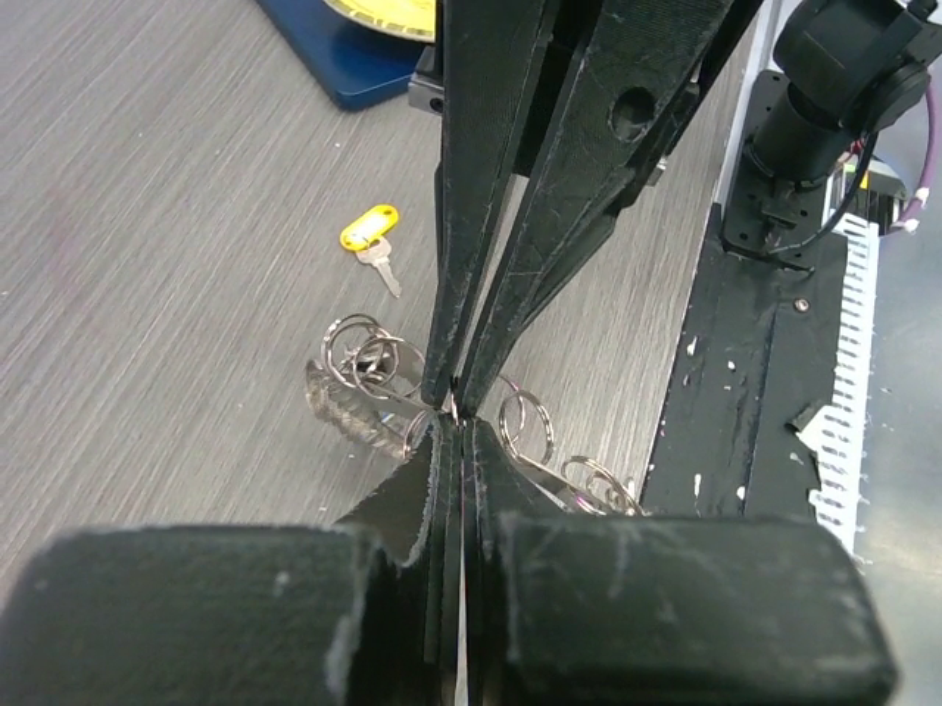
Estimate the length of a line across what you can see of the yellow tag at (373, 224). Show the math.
Physical size ≈ 4.8 cm
Edges: (343, 247), (395, 209)
Apparent size = √((395 - 343)² + (247 - 209)²) = 64 px
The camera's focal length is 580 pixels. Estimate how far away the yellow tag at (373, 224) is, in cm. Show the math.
Distance = focal length · physical size / apparent size = 580 · 4.8 / 64 = 43.5 cm
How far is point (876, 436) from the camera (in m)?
0.37
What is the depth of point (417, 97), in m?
0.17
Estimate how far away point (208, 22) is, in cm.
49.7
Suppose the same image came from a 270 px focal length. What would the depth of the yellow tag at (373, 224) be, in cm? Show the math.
Distance = focal length · physical size / apparent size = 270 · 4.8 / 64 = 20.2 cm
